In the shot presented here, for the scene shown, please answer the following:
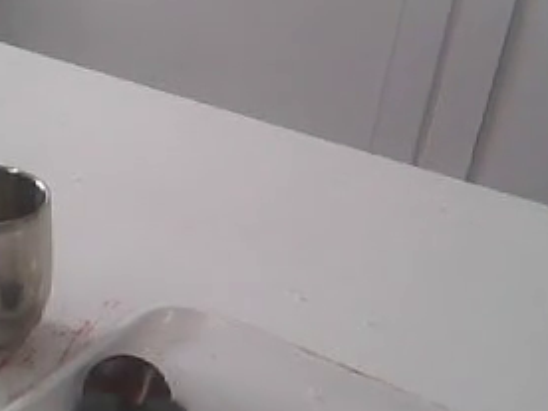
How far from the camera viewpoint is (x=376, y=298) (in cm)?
58.5

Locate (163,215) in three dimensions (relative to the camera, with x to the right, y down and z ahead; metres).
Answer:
(-0.072, 0.007, 0.643)

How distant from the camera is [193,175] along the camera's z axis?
0.708 metres

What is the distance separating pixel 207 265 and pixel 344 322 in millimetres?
91

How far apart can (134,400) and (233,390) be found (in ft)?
1.254

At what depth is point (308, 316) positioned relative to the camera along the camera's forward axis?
0.554m

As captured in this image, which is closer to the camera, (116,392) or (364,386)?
(116,392)

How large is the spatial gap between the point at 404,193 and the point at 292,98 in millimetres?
489

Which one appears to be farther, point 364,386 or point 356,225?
point 356,225

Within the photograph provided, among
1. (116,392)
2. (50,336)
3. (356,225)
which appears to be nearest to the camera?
(116,392)

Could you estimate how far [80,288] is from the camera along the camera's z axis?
539 millimetres

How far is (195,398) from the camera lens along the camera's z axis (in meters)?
0.469

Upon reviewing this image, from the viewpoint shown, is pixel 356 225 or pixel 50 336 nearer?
pixel 50 336

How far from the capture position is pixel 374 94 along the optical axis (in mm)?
1160

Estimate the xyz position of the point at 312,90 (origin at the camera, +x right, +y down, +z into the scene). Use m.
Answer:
(0.045, -0.138, 1.189)

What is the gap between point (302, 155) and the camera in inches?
30.48

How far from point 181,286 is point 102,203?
0.378 feet

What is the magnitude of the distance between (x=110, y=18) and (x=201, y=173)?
1.994ft

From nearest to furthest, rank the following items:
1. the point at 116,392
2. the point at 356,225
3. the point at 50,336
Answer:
the point at 116,392 → the point at 50,336 → the point at 356,225

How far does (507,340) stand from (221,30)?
28.55 inches

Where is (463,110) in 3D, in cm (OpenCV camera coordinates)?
(20.5, -10.5, 112.1)

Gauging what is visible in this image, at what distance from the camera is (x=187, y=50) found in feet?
4.036

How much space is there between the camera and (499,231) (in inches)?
27.50
